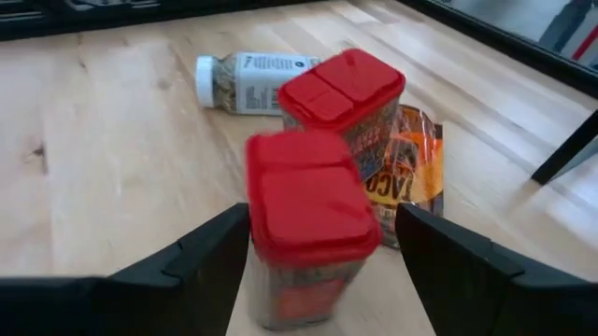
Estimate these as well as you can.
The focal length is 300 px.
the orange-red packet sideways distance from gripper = right 0.07 m
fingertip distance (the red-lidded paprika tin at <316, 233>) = 0.01 m
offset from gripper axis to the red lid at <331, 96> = right 0.01 m, up 0.03 m
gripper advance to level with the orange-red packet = 0.11 m
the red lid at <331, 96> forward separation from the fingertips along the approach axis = 0.07 m
